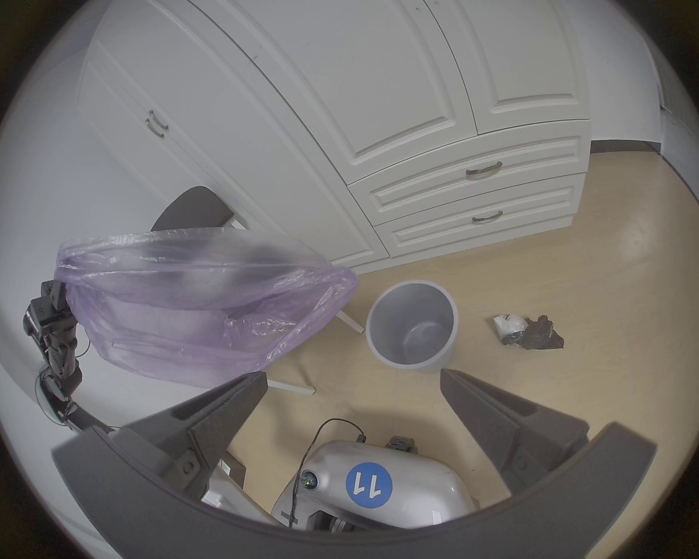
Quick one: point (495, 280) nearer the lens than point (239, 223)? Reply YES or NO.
YES
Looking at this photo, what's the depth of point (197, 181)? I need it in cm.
Approximately 55.1 cm
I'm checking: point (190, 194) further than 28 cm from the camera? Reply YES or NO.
YES
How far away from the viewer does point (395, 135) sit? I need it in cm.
Approximately 40.3 cm
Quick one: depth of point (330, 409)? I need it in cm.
Approximately 63.9 cm
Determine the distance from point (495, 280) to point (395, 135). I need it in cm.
Approximately 57.7 cm
